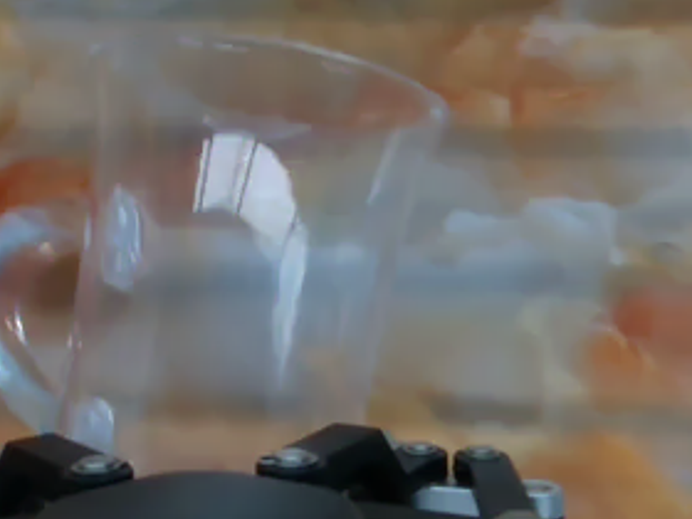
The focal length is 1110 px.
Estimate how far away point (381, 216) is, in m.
0.328
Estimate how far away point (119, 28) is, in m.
0.329
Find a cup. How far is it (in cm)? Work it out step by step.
Location: (268, 139)
Endpoints: (43, 205), (386, 300)
Apparent size = √((386 − 43)² + (300 − 205)²) = 356 px
Physical size ≈ 10.5 cm
Depth = focal length × physical size / apparent size = 1110 × 10.5 / 356 = 32.7 cm
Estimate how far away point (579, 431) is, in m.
0.328
